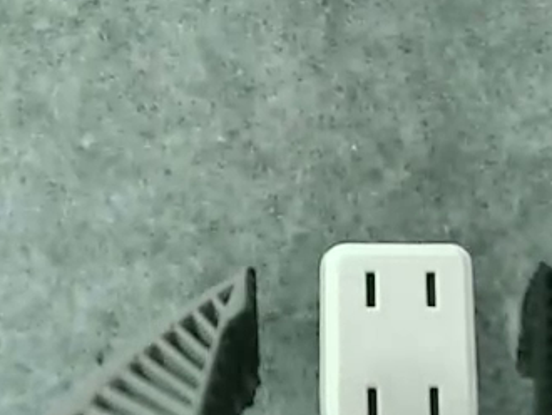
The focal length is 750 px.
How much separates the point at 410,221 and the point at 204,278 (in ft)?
0.158

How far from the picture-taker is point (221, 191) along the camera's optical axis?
172mm

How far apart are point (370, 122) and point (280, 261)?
0.039 metres

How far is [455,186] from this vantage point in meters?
0.174

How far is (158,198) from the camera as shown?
0.562 feet

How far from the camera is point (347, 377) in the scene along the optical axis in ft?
0.480

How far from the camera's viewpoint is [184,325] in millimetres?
113

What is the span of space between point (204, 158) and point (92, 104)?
0.093ft

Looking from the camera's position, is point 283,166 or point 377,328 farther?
point 283,166

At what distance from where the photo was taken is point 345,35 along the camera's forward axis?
18.0 centimetres

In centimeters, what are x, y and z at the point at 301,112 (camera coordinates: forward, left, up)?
(17.6, -0.6, 2.2)

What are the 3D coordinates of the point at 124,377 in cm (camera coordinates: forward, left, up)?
(10.2, 1.9, -2.2)

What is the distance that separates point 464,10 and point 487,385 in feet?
0.294

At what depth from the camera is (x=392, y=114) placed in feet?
0.579

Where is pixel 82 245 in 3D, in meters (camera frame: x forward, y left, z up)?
(0.169, 0.042, -0.008)

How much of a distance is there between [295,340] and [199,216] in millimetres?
34

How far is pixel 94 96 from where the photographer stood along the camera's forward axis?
0.576 ft

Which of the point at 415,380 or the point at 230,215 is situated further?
the point at 230,215

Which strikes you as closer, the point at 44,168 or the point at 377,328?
the point at 377,328

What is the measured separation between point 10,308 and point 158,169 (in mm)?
42

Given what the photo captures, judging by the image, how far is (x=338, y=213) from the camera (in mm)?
172
